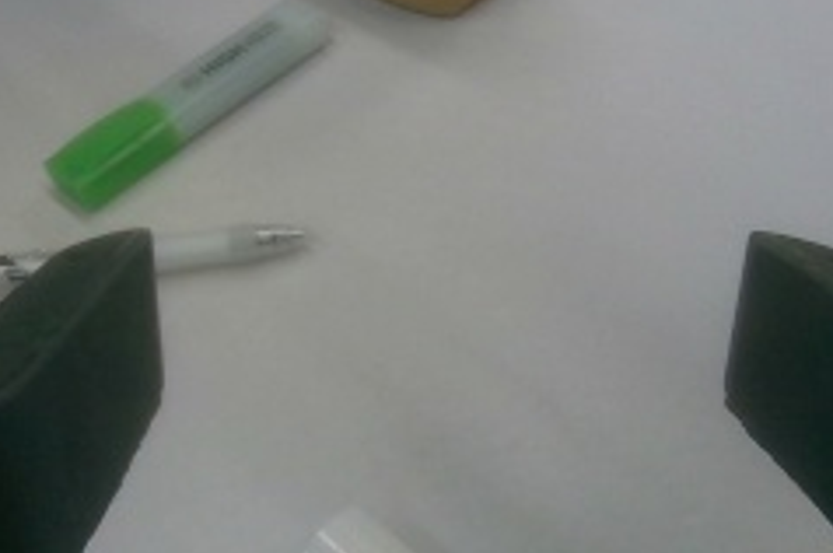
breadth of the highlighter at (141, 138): 0.024 meters
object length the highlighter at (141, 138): 0.119 meters
